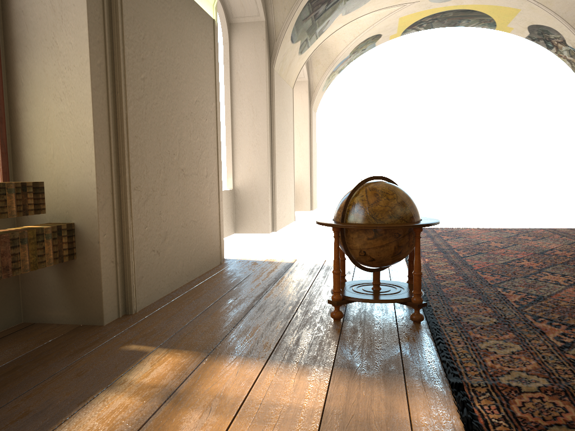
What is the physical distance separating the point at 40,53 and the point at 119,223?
181 cm

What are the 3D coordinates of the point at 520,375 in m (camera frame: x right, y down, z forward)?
(1.64, 1.06, 3.51)

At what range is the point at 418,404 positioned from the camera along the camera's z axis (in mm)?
3146

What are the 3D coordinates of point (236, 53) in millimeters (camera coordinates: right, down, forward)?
(-1275, -4280, 12351)

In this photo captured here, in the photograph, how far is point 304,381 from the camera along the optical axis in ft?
11.6

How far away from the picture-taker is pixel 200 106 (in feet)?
24.3

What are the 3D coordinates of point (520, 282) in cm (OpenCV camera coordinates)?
(305, 74, 650)

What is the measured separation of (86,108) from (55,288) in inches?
71.6

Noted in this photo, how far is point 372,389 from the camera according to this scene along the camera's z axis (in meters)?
3.38

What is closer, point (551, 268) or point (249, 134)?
point (551, 268)

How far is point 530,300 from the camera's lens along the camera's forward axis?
5577 millimetres

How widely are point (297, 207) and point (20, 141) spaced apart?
15.8m

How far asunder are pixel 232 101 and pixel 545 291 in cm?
881

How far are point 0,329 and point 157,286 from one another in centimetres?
169

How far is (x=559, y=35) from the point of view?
18.3m

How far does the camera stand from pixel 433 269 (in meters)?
7.48

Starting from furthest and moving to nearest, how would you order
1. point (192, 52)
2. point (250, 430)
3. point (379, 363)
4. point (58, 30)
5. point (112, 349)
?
point (192, 52) → point (58, 30) → point (112, 349) → point (379, 363) → point (250, 430)

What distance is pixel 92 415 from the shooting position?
307 centimetres

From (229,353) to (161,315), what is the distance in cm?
148

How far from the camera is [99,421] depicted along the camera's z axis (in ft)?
9.84

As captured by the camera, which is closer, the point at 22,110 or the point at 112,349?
the point at 112,349

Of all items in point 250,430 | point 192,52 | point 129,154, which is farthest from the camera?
point 192,52

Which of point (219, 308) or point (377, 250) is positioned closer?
point (377, 250)
